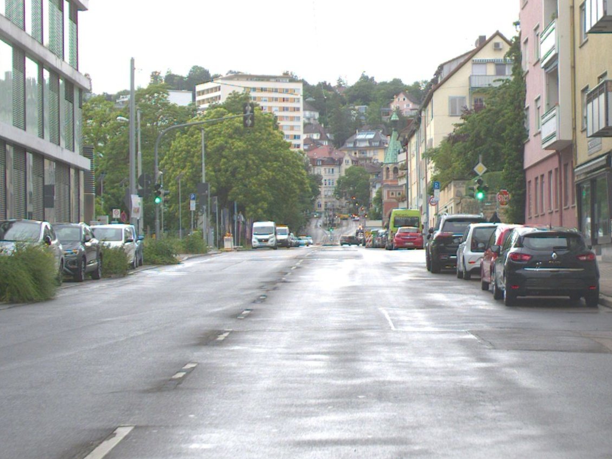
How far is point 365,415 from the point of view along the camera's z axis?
14.2 m

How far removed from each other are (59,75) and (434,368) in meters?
56.5

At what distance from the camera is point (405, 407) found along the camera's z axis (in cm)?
1491

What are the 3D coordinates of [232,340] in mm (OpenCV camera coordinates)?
(-922, 1373, 23252)

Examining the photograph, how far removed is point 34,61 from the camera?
6802 cm

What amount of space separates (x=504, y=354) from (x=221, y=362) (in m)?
3.26

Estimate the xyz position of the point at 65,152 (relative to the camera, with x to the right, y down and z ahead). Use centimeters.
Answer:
(-937, -298, 7307)

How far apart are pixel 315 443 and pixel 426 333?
11.9 m

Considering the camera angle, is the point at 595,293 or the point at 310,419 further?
the point at 595,293

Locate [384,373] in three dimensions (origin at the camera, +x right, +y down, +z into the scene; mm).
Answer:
(761, 1378, 17947)

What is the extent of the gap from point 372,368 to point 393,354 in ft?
5.05

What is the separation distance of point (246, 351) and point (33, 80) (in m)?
47.9

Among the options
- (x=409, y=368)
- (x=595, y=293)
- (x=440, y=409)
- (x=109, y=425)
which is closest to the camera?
(x=109, y=425)

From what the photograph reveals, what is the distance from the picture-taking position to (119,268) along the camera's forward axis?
5309cm

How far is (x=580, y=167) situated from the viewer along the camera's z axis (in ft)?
213

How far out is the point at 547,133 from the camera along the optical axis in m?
74.7

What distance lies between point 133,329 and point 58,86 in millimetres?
48658

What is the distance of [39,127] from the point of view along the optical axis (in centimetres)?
6692

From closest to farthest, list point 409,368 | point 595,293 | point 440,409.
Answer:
point 440,409 < point 409,368 < point 595,293

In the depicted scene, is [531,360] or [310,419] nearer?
[310,419]

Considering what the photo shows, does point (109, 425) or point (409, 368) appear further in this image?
point (409, 368)

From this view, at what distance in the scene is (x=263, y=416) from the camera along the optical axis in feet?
47.0

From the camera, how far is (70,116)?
76394 millimetres
